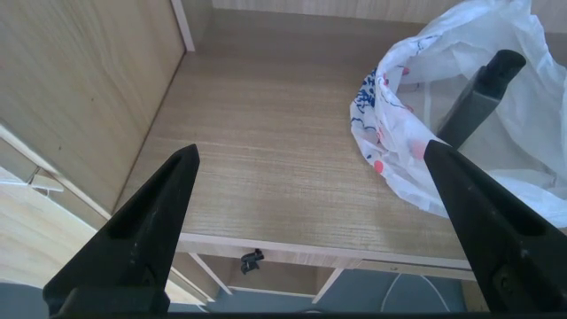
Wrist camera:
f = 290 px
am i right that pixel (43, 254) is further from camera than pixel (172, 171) yes
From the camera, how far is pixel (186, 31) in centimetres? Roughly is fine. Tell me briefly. Pixel (186, 31) sits about 45 cm away.
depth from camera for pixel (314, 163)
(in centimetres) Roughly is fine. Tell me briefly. I'd estimate 37 cm.
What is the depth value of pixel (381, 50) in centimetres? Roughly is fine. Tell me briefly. It's roughly 52 cm from the lens.
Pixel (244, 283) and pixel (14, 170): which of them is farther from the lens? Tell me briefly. Pixel (244, 283).
